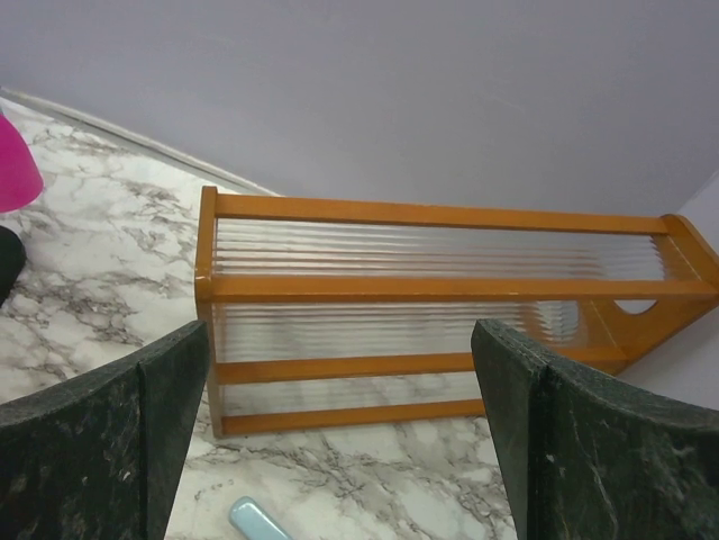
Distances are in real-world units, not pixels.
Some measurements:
Question: Distance between point (630, 158) and point (8, 174) please
Answer: around 723 millimetres

Question: In the actual world, point (208, 471) is how far from point (185, 318)?
Answer: around 210 millimetres

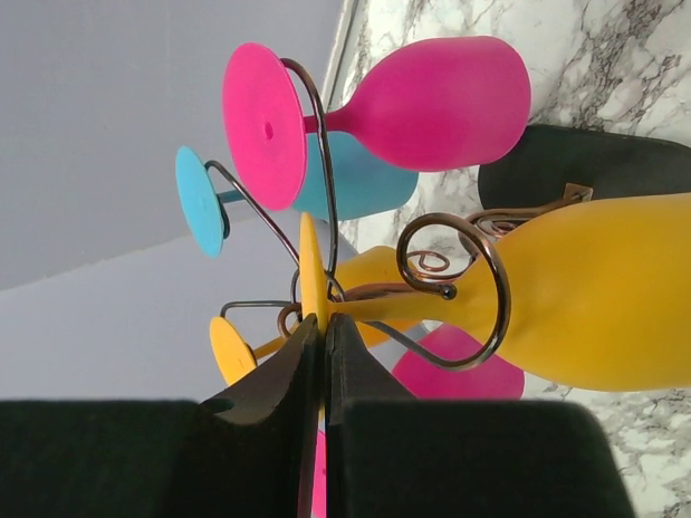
Question: Distance between point (142, 347) and point (414, 113) please
Answer: around 480 millimetres

Question: In the actual world, point (31, 264) is how far from point (361, 281)?
Answer: around 484 millimetres

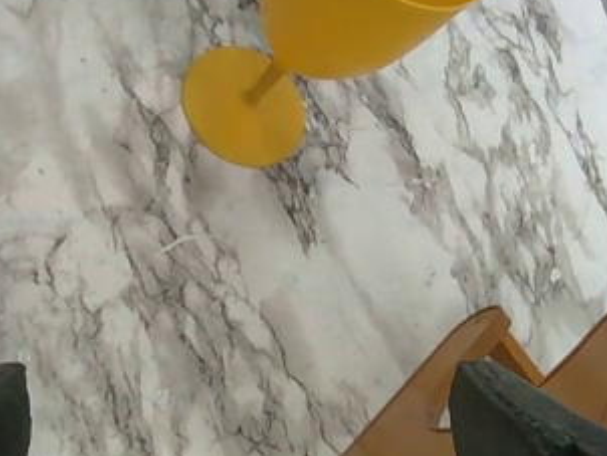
Question: Distance between point (244, 31) and point (19, 47) please
Answer: around 131 millimetres

Question: In the actual world, point (328, 366) is how far from point (451, 338)?
Answer: around 82 millimetres

